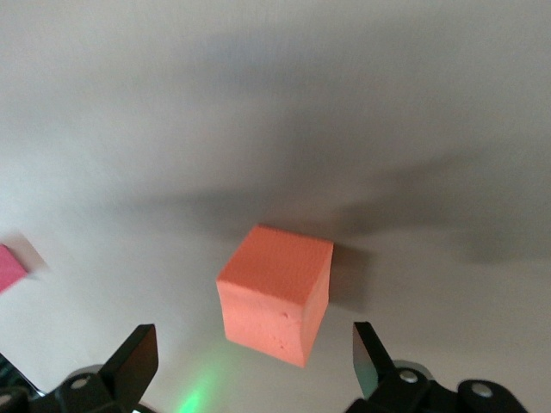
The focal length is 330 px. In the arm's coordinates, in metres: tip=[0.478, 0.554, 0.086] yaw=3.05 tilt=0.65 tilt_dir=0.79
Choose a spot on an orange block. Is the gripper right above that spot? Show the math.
Orange block: pixel (275, 292)
Going straight down, the gripper lands at: (317, 225)
Error right in the image ≈ -0.003 m
Error up in the image ≈ -0.007 m
Image right, in the arm's axes = (cos(yaw), sin(yaw)) = (cos(3.05), sin(3.05)) = (-0.996, 0.091)
Image up, in the arm's axes = (-sin(yaw), cos(yaw)) = (-0.091, -0.996)
Move = error right · image right + error up · image up = -0.003 · (-0.996, 0.091) + (-0.007) · (-0.091, -0.996) = (0.004, 0.007) m
New position = tip + move = (0.478, 0.554) + (0.004, 0.007) = (0.482, 0.561) m
Length of the move = √(0.004² + 0.007²) = 0.008 m
Lined up (within 0.02 m)? 0.008 < 0.02, so yes
